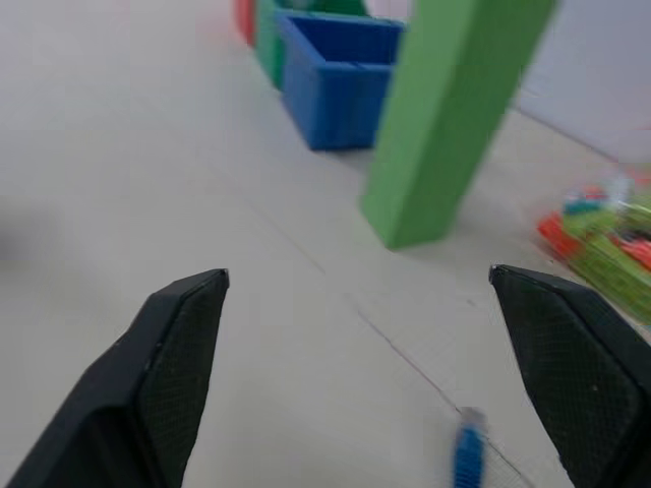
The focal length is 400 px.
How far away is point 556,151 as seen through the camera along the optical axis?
46.4 centimetres

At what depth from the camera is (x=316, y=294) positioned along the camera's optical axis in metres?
0.249

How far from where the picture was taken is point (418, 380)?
21.6 centimetres

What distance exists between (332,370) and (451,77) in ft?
0.538

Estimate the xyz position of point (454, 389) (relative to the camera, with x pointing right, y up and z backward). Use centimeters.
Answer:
(7.2, -7.9, -21.4)

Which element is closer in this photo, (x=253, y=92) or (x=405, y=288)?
(x=405, y=288)

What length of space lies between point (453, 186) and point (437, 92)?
72 mm

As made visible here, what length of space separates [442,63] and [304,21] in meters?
0.218

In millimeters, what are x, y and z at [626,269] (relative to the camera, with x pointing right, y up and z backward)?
(218, -19, -283)

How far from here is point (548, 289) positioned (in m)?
0.079

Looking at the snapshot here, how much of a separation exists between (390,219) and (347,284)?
0.056 metres

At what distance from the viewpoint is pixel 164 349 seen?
6.4cm

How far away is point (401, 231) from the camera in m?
0.277

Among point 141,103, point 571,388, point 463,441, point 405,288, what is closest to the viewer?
point 571,388

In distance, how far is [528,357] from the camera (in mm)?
86

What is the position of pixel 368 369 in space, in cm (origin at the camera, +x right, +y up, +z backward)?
(2.6, -6.8, -21.6)

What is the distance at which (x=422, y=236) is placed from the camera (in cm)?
29.2

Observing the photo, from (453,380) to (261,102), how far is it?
1.054ft

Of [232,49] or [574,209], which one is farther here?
[232,49]

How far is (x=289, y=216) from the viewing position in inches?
11.70

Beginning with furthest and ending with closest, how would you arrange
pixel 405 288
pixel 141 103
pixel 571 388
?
1. pixel 141 103
2. pixel 405 288
3. pixel 571 388

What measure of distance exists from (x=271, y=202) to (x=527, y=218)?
225 mm
